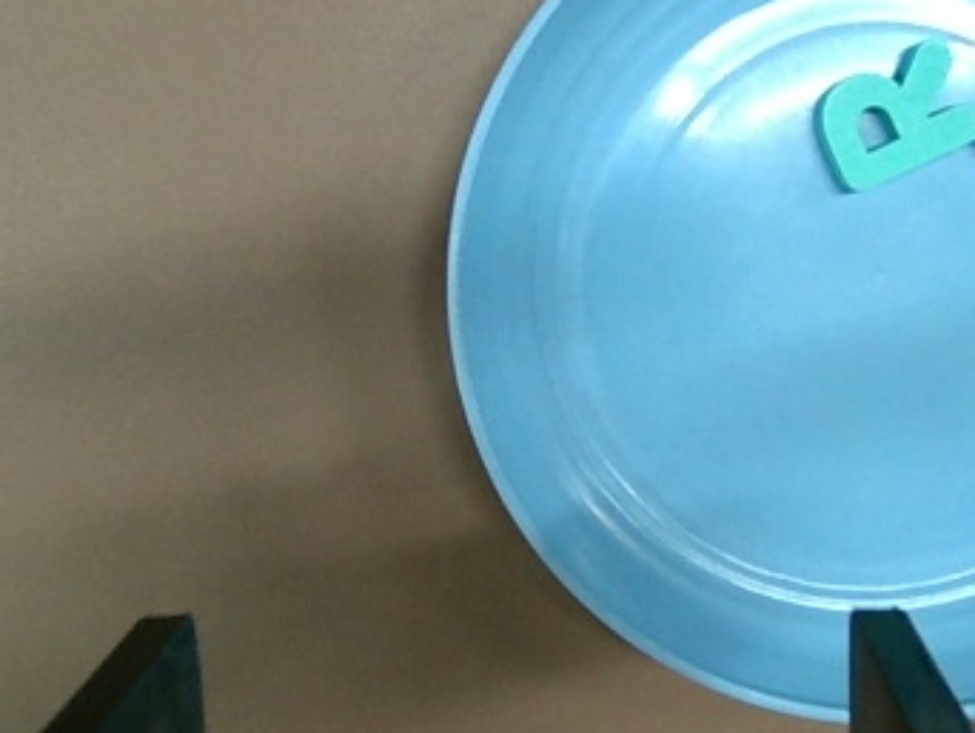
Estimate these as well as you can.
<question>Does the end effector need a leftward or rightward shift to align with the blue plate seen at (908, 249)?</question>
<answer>I'd say right.</answer>
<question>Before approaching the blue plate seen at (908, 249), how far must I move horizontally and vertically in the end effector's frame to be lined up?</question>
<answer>It's 3.3 in to the right and 1.7 in up.</answer>
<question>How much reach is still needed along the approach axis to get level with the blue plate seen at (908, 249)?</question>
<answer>Looks like 3.8 in.</answer>
